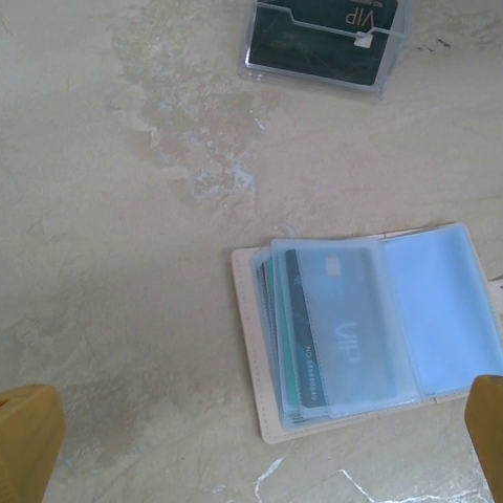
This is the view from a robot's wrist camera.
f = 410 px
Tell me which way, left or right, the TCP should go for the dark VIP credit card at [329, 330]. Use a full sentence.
To center on the dark VIP credit card at [329, 330], the arm must translate right.
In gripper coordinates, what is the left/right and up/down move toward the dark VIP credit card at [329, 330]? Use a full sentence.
In the gripper frame, pointing the fingers straight at the dark VIP credit card at [329, 330] calls for a shift of 3.9 centimeters to the right and 6.8 centimeters down.
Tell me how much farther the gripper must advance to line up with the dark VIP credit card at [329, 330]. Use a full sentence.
The remaining forward travel before the fingers are even with the dark VIP credit card at [329, 330] is 11.5 centimeters.
